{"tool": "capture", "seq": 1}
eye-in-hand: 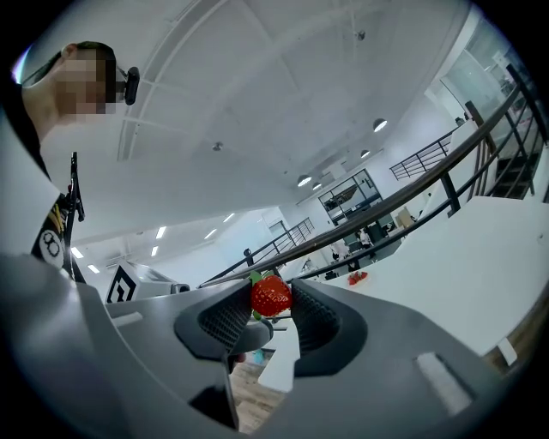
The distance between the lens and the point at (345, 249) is 24.3ft.
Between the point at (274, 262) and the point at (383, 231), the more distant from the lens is the point at (383, 231).
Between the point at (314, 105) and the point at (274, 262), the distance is 13.7ft.
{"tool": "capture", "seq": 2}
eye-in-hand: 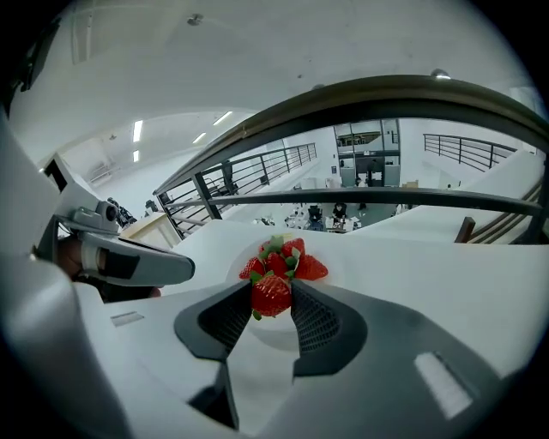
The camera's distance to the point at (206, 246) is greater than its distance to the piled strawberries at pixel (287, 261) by 0.5ft.
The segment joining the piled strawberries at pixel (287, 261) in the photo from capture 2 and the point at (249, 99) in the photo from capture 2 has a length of 12.3ft.
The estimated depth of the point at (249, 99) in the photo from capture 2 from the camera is 8.1ft.
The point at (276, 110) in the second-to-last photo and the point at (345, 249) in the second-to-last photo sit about 26.2ft from each other.
